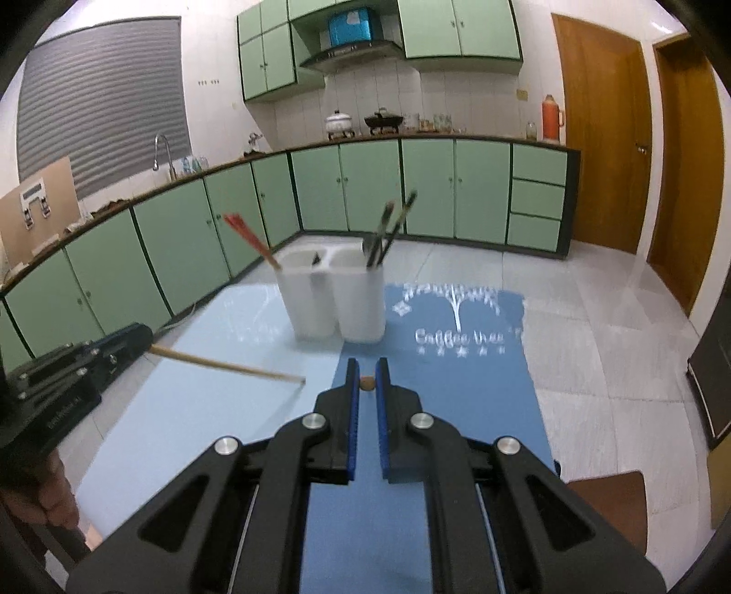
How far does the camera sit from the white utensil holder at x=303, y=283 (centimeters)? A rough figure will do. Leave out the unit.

36

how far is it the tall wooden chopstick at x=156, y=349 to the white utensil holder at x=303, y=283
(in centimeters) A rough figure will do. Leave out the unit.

23

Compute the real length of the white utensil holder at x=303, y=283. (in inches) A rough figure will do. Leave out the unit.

5

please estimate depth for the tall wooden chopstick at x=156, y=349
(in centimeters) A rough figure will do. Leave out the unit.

14

